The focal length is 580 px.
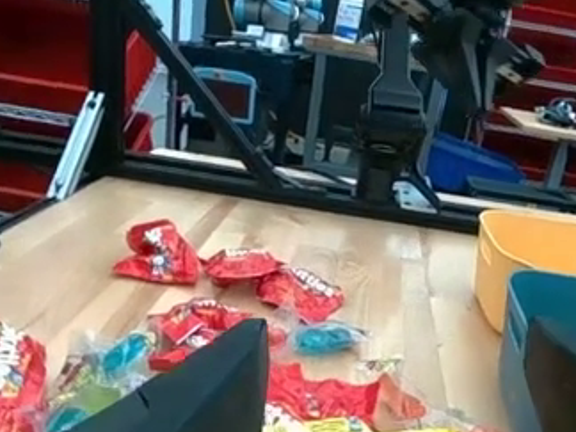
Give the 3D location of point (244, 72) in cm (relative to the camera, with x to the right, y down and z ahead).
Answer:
(-19.8, -68.2, 280.1)

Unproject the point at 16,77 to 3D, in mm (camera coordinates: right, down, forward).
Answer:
(-718, -368, 1624)

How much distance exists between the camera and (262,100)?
2854mm

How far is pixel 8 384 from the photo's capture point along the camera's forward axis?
0.339 metres

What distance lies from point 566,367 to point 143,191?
709 millimetres

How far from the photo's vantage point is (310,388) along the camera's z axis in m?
0.360

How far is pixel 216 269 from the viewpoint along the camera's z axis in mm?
512

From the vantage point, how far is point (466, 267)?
2.072 feet

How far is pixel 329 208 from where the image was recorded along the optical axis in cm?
75.7

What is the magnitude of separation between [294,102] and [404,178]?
7.116 feet

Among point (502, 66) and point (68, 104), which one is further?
point (68, 104)

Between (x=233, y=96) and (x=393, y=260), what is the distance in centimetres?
218.8

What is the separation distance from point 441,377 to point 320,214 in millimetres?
359

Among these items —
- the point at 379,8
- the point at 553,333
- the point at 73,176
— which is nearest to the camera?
the point at 553,333

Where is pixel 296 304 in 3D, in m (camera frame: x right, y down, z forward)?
(0.008, 0.076, 0.492)

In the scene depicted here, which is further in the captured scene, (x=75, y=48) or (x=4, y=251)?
(x=75, y=48)

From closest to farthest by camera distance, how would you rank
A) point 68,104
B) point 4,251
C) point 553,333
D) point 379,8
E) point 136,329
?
1. point 553,333
2. point 136,329
3. point 379,8
4. point 4,251
5. point 68,104

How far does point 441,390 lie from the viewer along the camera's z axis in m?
0.402

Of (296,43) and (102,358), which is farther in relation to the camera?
(296,43)

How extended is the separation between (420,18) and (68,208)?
427mm

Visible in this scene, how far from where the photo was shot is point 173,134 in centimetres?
265.1

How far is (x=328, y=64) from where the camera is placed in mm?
2775

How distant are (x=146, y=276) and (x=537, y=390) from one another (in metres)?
0.451
